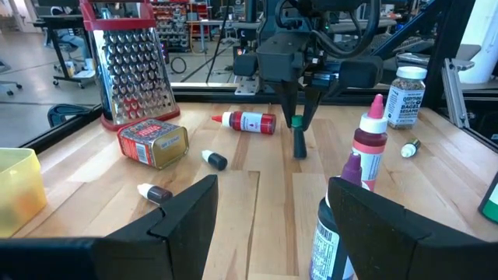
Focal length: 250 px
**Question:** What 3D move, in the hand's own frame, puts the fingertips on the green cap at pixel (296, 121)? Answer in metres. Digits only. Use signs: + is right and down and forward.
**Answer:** [0.053, 0.039, 0.250]

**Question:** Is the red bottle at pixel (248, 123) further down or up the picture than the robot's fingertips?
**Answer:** Up

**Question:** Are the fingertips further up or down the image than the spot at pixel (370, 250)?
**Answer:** Up

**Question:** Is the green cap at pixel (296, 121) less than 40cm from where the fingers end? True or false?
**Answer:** True

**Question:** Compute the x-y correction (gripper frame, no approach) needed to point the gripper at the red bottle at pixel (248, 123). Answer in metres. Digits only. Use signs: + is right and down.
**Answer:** [-0.016, 0.066]

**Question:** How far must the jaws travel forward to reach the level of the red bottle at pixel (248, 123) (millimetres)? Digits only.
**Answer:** 337

